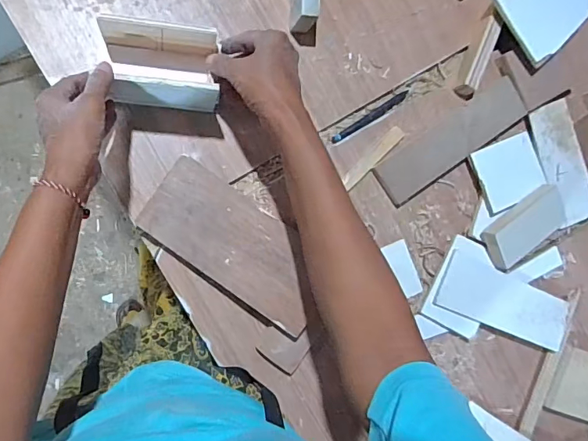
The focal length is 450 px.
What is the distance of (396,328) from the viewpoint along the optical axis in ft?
1.154

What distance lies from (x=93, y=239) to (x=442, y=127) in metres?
0.924

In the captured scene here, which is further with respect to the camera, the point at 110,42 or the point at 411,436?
the point at 110,42

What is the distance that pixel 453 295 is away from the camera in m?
0.552

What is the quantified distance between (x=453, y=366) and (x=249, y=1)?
0.485 metres

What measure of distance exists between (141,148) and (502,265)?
0.433 meters

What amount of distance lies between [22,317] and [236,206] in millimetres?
242

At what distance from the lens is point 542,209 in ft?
1.890

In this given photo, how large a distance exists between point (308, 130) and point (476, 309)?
1.062ft

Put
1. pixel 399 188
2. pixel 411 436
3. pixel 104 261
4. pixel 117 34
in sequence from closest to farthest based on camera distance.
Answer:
pixel 411 436 < pixel 117 34 < pixel 399 188 < pixel 104 261

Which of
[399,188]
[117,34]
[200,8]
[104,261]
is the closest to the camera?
[117,34]

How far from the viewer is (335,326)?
1.206ft

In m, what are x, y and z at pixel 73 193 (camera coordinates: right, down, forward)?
(-0.171, -0.021, 0.328)

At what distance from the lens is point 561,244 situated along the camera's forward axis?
606mm

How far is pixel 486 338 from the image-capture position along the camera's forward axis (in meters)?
0.578

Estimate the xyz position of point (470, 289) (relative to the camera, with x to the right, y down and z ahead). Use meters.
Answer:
(0.201, 0.082, 0.558)

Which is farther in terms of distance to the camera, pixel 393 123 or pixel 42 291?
pixel 393 123

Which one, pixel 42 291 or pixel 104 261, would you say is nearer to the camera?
pixel 42 291

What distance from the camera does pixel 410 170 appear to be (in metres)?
0.550

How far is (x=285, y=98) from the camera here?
15.13 inches

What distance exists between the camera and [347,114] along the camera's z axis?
536 mm

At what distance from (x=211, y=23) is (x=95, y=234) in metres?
0.824

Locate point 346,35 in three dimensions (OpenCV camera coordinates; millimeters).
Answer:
(55, -207, 531)
